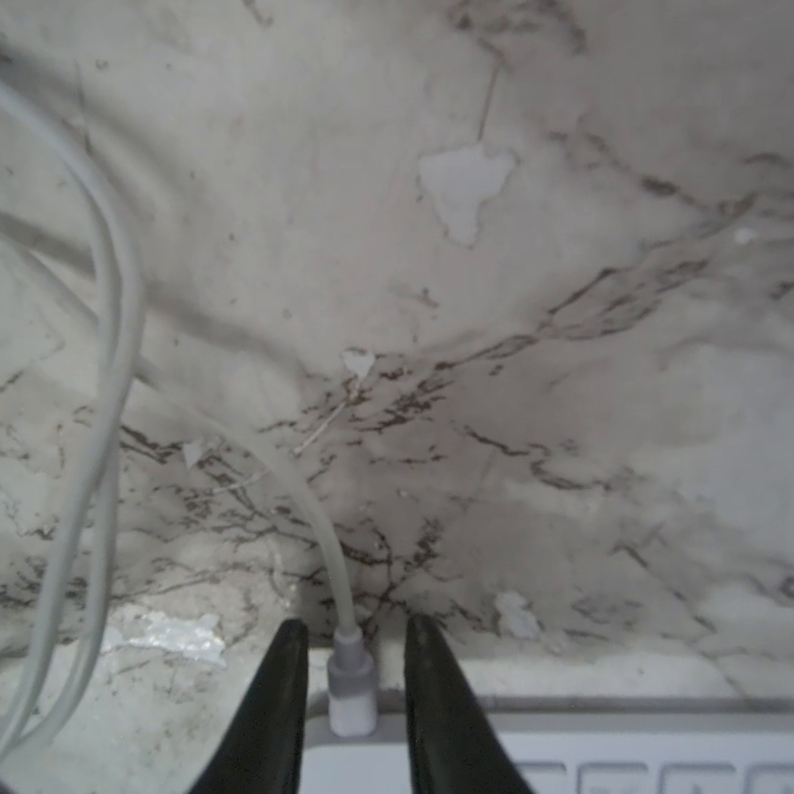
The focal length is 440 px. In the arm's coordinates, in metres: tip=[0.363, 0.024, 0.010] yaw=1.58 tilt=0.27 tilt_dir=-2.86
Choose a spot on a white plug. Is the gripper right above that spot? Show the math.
White plug: at (352, 695)
Spot straight below the gripper: (346, 647)
Offset right in the picture ≈ 0.001 m
Offset up in the picture ≈ -0.008 m
Picture right, in the arm's axes = (cos(yaw), sin(yaw)) = (cos(1.58), sin(1.58)) = (-0.009, 1.000)
Picture up, in the arm's axes = (-sin(yaw), cos(yaw)) = (-1.000, -0.009)
Move = offset right × picture right + offset up × picture up = 0.001 × (-0.009, 1.000) + (-0.008) × (-1.000, -0.009) = (0.008, 0.001) m
Goal = tip + move = (0.363, 0.024) + (0.008, 0.001) = (0.371, 0.025) m
Distance to move = √(0.008² + 0.001²) = 0.008 m
Lined up (within 0.02 m)? 0.008 < 0.02, so yes
